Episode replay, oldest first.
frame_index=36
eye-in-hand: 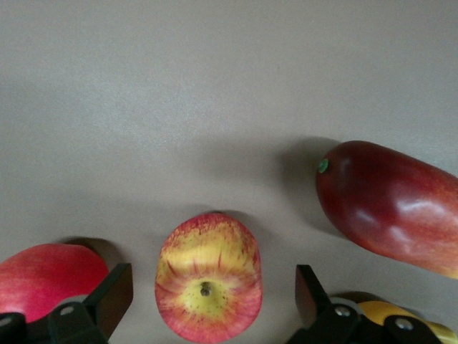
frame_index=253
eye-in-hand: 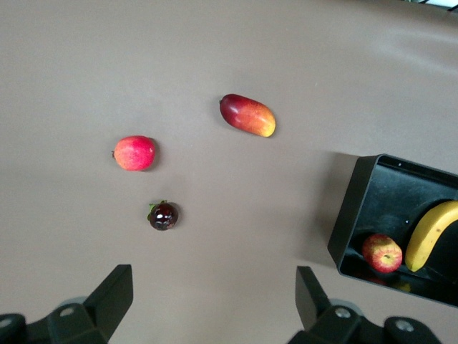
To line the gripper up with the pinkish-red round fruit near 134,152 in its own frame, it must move 72 mm up.
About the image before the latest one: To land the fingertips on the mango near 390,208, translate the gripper 99 mm right, 45 mm up and 7 mm back.
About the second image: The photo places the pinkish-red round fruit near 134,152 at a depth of 545 mm.
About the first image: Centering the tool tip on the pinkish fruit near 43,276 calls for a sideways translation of 102 mm left.
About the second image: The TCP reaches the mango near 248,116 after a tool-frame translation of 42 mm right, 144 mm up and 390 mm forward.
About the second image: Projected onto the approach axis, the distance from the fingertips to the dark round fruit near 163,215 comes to 412 mm.
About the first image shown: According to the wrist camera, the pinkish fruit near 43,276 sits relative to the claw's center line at 2 mm up.
